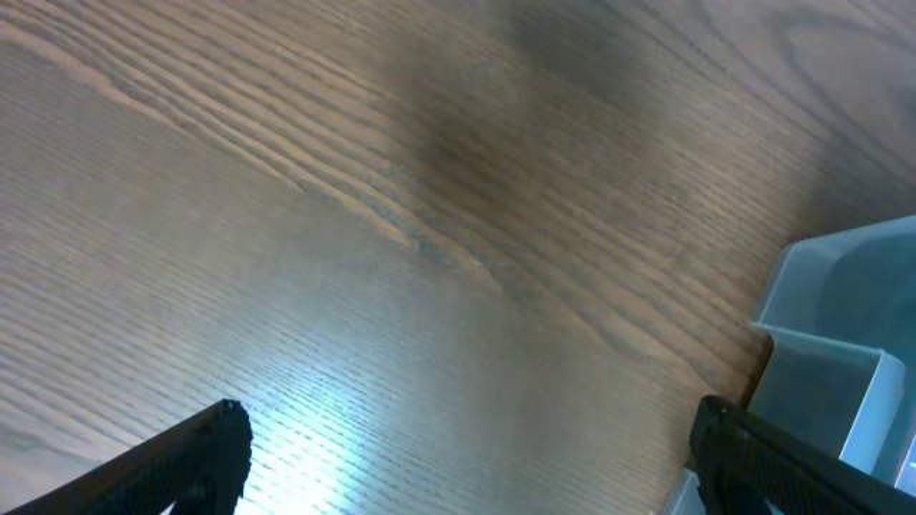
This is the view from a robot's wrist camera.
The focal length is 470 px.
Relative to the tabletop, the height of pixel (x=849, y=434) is 9.9 cm.
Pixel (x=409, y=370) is 0.0 cm above the tabletop.
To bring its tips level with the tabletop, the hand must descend 19.1 cm.
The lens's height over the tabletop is 28.7 cm.
